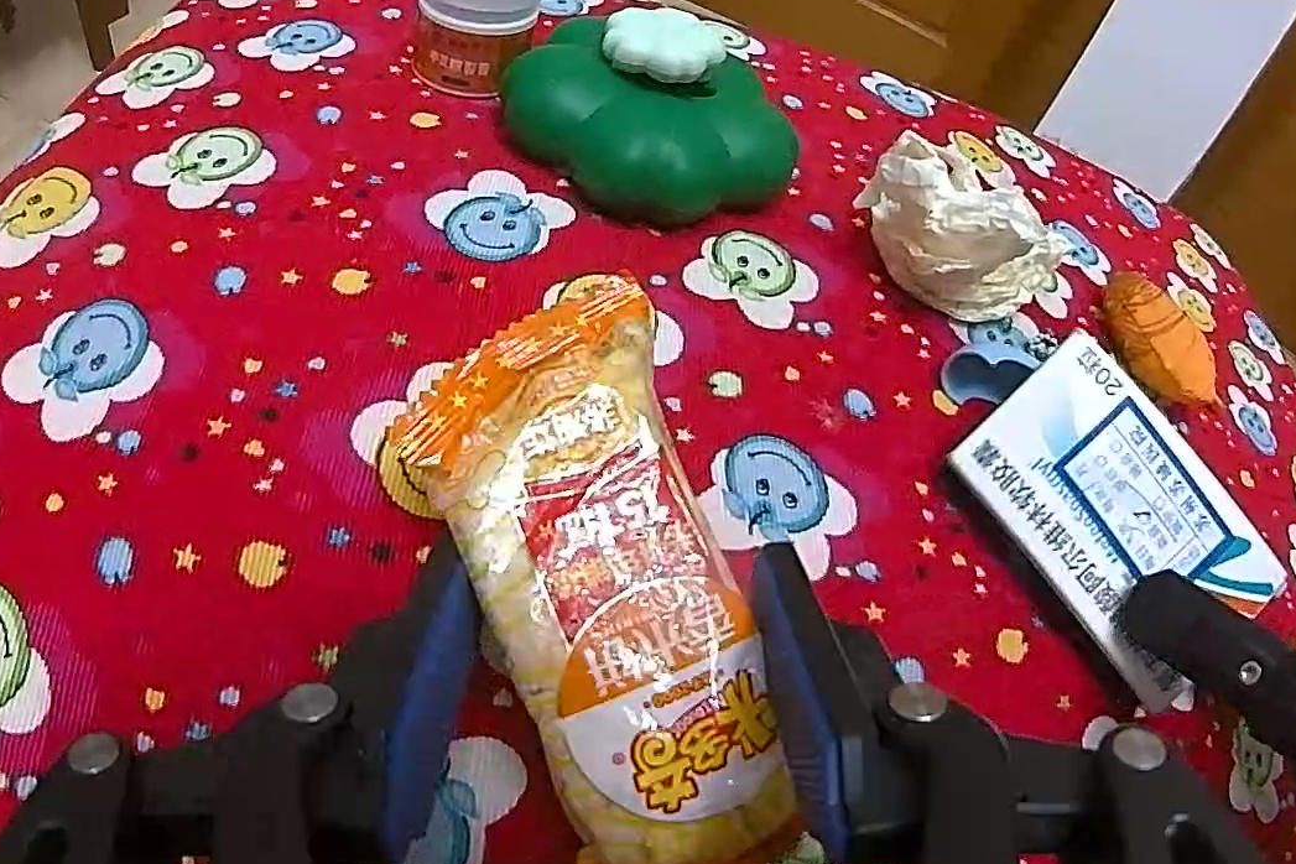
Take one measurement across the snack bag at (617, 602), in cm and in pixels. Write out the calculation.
Actual size ≈ 3.6 cm
Edge pixels: (500, 649), (723, 561)
Apparent size = sqrt((723 - 500)^2 + (649 - 561)^2) = 240 px
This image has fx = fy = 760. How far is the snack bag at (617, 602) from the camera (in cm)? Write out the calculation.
Distance from the camera = focal length * actual size / apparent size = 760 * 3.6 / 240 = 11.4 cm
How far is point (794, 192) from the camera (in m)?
0.248
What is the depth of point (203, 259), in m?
0.166
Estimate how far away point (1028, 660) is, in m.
0.152
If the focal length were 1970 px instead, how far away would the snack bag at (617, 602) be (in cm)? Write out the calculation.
Distance from the camera = focal length * actual size / apparent size = 1970 * 3.6 / 240 = 29.6 cm
